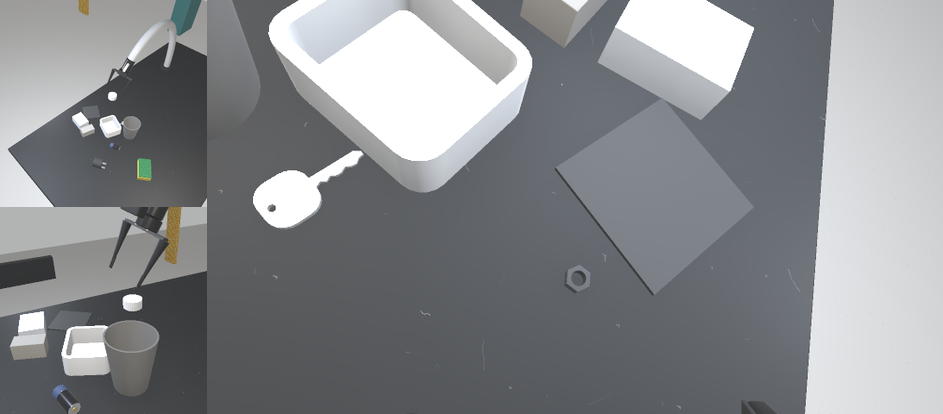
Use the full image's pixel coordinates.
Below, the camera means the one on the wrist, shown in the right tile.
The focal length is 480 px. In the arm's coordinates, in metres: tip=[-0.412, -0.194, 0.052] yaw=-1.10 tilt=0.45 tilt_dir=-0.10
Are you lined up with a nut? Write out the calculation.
Nut: pixel (584, 276)
Spot straight below the gripper: (522, 395)
Offset right in the picture ~ 0.034 m
Offset up in the picture ~ 0.059 m
Picture right, in the arm's axes = (cos(yaw), sin(yaw)) = (cos(-1.10), sin(-1.10)) = (0.454, -0.891)
Picture up, in the arm's axes = (-sin(yaw), cos(yaw)) = (0.891, 0.454)
Move = offset right * picture right + offset up * picture up = 0.034 * (0.454, -0.891) + 0.059 * (0.891, 0.454) = (0.068, -0.004) m
New position = tip + move = (-0.412, -0.194) + (0.068, -0.004) = (-0.344, -0.198) m
Distance to move = sqrt(0.068**2 + (-0.004)**2) = 0.068 m
Lined up (within 0.02 m)? 0.068 >= 0.02, so no
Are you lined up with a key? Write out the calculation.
Key: pixel (297, 193)
Spot straight below the gripper: (522, 395)
Offset right in the picture ~ -0.116 m
Offset up in the picture ~ 0.099 m
Picture right, in the arm's axes = (cos(yaw), sin(yaw)) = (cos(-1.10), sin(-1.10)) = (0.454, -0.891)
Picture up, in the arm's axes = (-sin(yaw), cos(yaw)) = (0.891, 0.454)
Move = offset right * picture right + offset up * picture up = -0.116 * (0.454, -0.891) + 0.099 * (0.891, 0.454) = (0.036, 0.148) m
New position = tip + move = (-0.412, -0.194) + (0.036, 0.148) = (-0.376, -0.046) m
Distance to move = sqrt(0.036**2 + 0.148**2) = 0.152 m
Lined up (within 0.02 m)? 0.152 >= 0.02, so no
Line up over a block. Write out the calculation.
Block: pixel (677, 45)
Spot straight below the gripper: (522, 395)
Offset right in the picture ~ 0.090 m
Offset up in the picture ~ 0.195 m
Picture right, in the arm's axes = (cos(yaw), sin(yaw)) = (cos(-1.10), sin(-1.10)) = (0.454, -0.891)
Picture up, in the arm's axes = (-sin(yaw), cos(yaw)) = (0.891, 0.454)
Move = offset right * picture right + offset up * picture up = 0.090 * (0.454, -0.891) + 0.195 * (0.891, 0.454) = (0.215, 0.008) m
New position = tip + move = (-0.412, -0.194) + (0.215, 0.008) = (-0.197, -0.186) m
Distance to move = sqrt(0.215**2 + 0.008**2) = 0.215 m
Lined up already (within 0.02 m)? 0.215 >= 0.02, so no
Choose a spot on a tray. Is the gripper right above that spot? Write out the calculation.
Tray: pixel (403, 68)
Spot straight below the gripper: (522, 395)
Offset right in the picture ~ -0.071 m
Offset up in the picture ~ 0.181 m
Picture right, in the arm's axes = (cos(yaw), sin(yaw)) = (cos(-1.10), sin(-1.10)) = (0.454, -0.891)
Picture up, in the arm's axes = (-sin(yaw), cos(yaw)) = (0.891, 0.454)
Move = offset right * picture right + offset up * picture up = -0.071 * (0.454, -0.891) + 0.181 * (0.891, 0.454) = (0.129, 0.145) m
New position = tip + move = (-0.412, -0.194) + (0.129, 0.145) = (-0.283, -0.049) m
Distance to move = sqrt(0.129**2 + 0.145**2) = 0.194 m
Lined up (within 0.02 m)? 0.194 >= 0.02, so no
